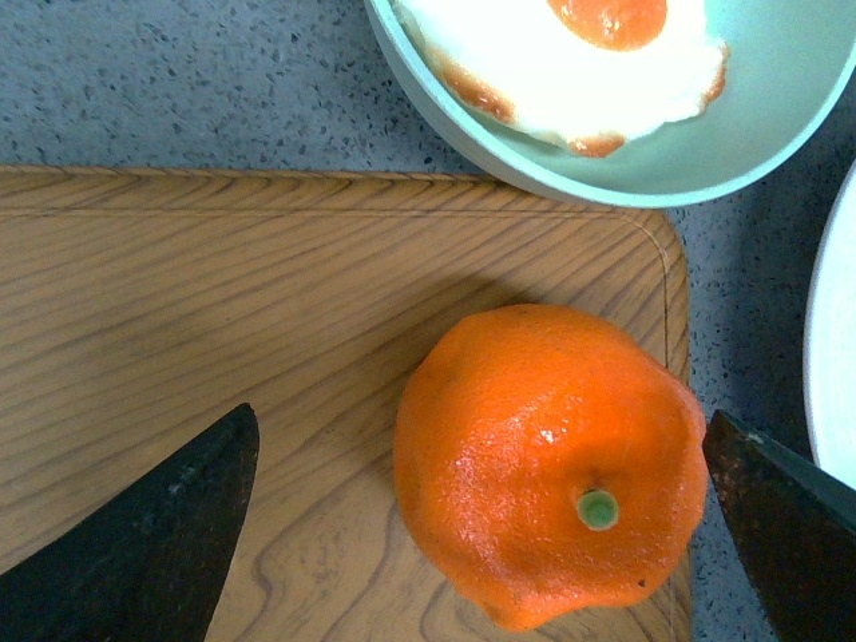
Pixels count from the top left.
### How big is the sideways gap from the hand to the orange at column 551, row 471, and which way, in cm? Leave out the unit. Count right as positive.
1.3

